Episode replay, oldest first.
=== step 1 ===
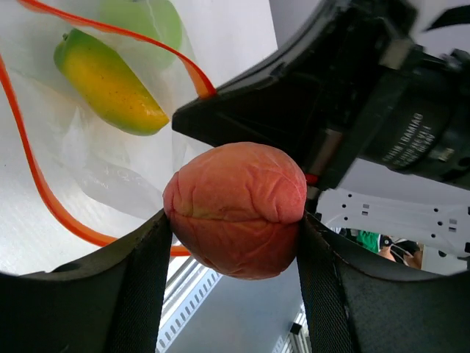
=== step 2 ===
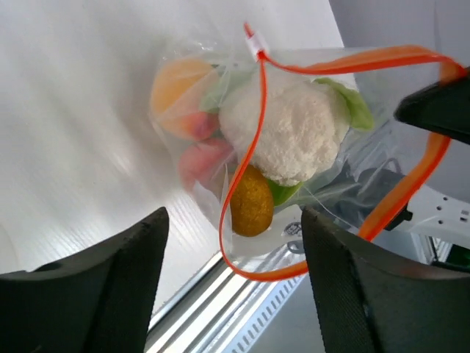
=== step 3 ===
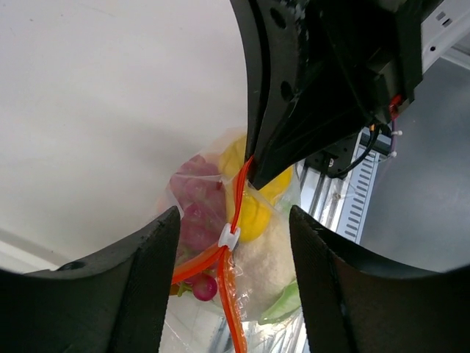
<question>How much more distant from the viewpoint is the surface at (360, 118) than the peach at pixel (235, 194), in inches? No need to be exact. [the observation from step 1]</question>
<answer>1 inch.</answer>
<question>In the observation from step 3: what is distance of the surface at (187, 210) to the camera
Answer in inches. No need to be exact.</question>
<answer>9 inches.</answer>
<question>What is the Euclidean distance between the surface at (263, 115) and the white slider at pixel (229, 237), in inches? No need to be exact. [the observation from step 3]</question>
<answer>3 inches.</answer>
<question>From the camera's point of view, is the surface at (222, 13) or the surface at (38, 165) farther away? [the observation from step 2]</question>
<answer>The surface at (222, 13).</answer>
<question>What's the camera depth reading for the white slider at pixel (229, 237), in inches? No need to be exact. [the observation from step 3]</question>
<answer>7 inches.</answer>
